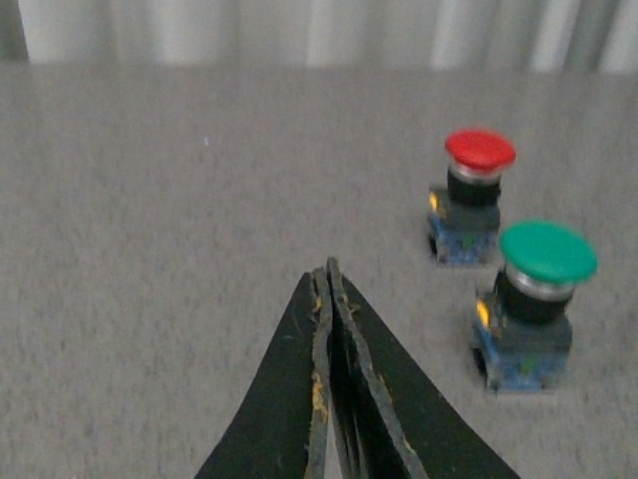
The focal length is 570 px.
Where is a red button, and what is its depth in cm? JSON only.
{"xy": [482, 151], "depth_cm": 30.8}
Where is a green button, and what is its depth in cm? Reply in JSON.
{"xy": [544, 250], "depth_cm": 23.3}
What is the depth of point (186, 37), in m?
0.628
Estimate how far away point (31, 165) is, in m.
0.443
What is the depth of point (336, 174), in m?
0.431
